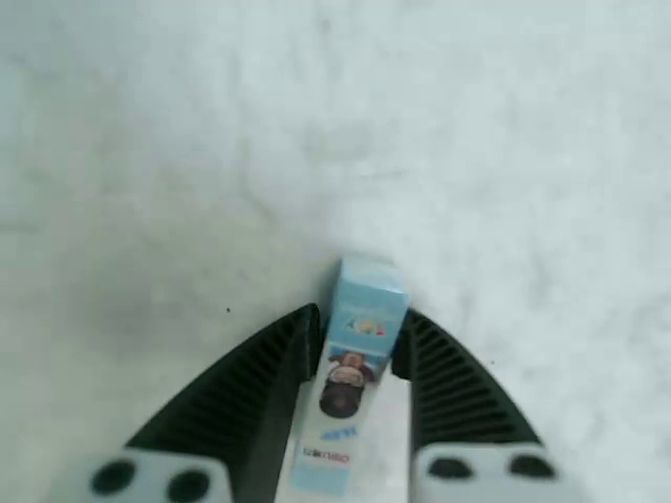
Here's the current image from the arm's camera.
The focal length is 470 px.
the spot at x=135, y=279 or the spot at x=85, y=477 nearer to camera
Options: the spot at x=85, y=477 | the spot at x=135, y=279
the spot at x=85, y=477
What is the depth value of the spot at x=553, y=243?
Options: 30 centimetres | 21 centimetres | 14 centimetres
14 centimetres
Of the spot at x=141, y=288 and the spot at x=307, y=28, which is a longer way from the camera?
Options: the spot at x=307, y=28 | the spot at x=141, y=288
the spot at x=141, y=288
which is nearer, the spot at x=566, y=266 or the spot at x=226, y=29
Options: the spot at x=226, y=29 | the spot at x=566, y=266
the spot at x=226, y=29
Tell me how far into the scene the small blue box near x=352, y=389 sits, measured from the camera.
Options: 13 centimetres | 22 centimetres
13 centimetres
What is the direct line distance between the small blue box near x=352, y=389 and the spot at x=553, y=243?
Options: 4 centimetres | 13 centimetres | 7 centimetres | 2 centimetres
7 centimetres
